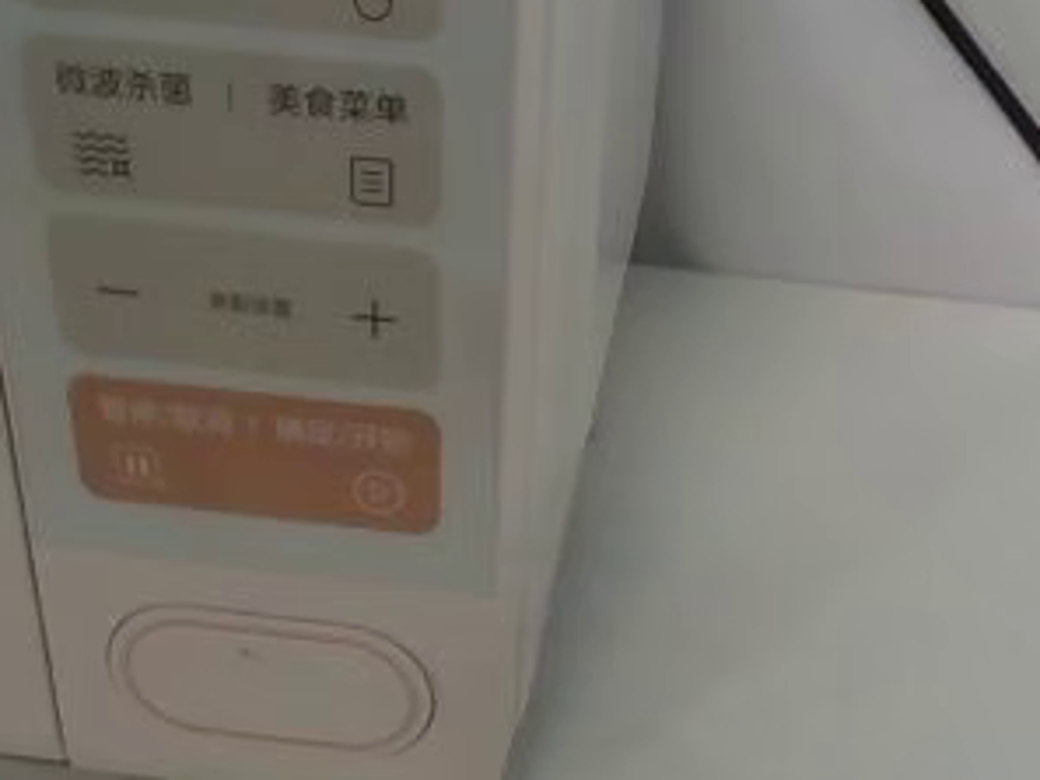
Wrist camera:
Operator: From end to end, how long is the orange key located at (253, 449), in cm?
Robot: about 5.8 cm
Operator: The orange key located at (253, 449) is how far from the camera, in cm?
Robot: about 21.5 cm
